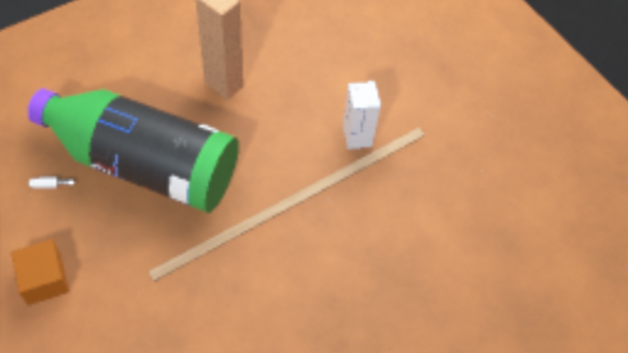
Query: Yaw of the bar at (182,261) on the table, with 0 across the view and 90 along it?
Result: 33°
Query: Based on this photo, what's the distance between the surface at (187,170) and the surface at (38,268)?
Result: 133 mm
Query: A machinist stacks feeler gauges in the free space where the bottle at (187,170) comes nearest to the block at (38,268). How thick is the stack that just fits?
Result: 68 mm
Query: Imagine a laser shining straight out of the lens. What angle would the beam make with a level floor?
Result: 60°
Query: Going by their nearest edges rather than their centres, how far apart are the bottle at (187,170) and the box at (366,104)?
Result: 93 mm
